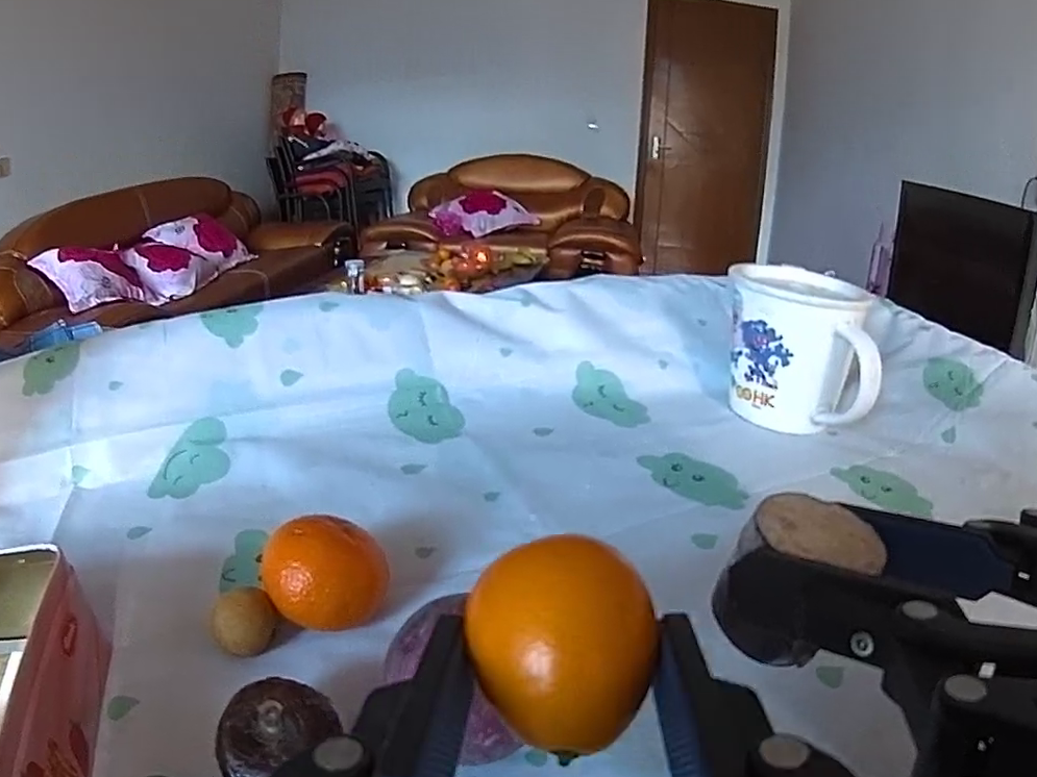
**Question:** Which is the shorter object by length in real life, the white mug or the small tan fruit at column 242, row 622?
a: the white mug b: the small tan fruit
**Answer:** b

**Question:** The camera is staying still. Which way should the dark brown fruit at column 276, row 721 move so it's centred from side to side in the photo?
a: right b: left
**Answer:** a

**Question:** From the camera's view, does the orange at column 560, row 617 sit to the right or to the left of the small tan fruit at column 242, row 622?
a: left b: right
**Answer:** b

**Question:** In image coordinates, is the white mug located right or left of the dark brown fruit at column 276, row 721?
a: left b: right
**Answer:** b

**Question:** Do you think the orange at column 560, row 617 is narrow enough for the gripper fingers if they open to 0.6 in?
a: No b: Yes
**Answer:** a

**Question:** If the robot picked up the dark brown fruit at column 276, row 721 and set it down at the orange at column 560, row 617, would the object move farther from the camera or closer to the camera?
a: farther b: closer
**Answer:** b

